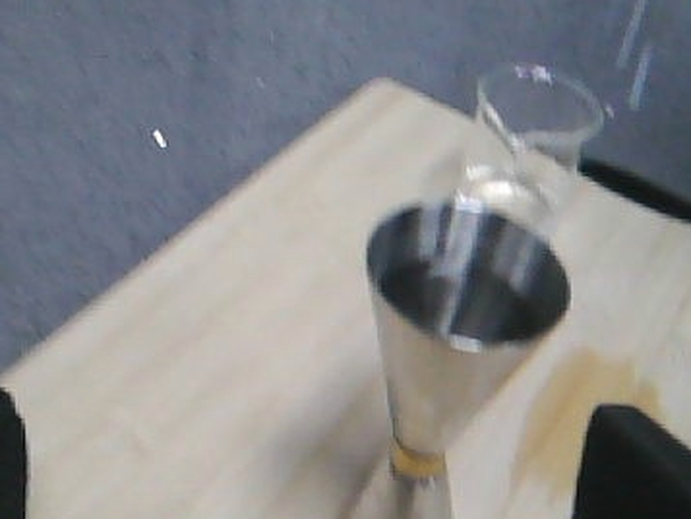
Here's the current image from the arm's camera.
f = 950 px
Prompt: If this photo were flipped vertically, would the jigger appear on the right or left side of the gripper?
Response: right

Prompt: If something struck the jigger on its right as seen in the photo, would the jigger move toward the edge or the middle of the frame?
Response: the middle

